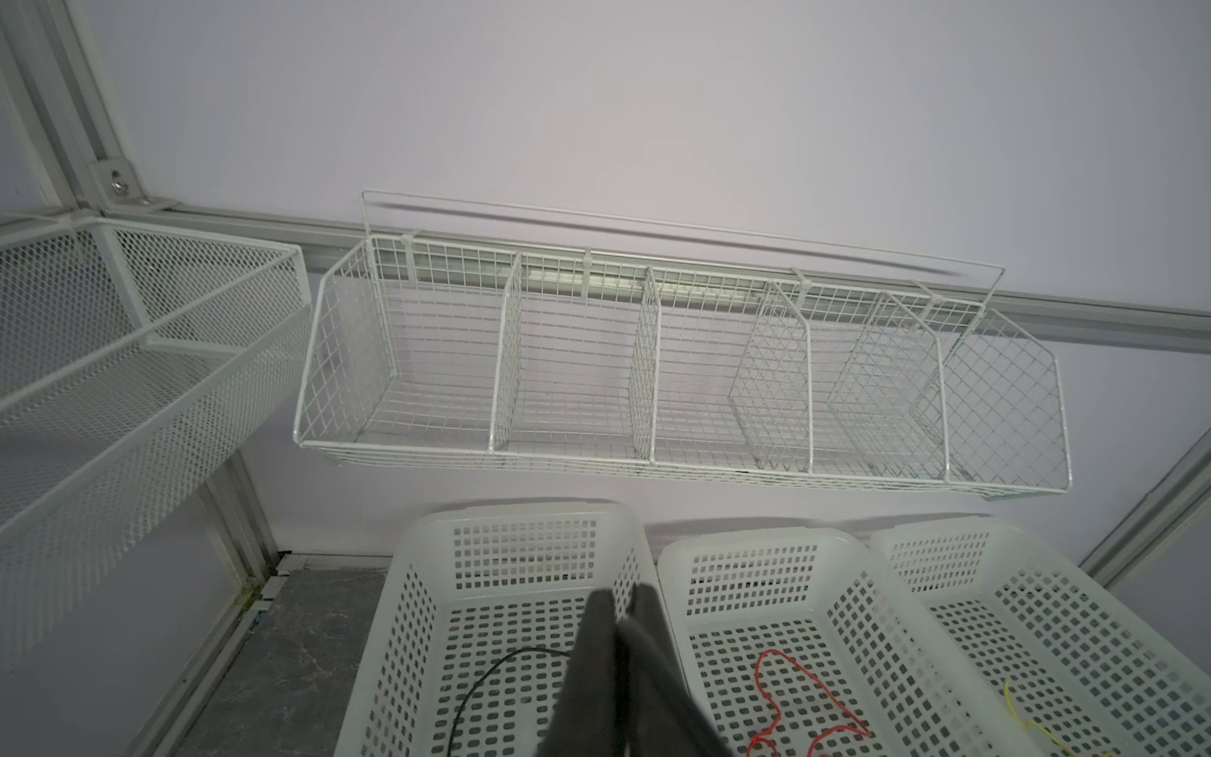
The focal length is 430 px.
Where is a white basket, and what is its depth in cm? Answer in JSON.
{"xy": [1107, 687], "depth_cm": 47.7}
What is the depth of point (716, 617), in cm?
51.4
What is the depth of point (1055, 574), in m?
0.535
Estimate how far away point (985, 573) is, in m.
0.590
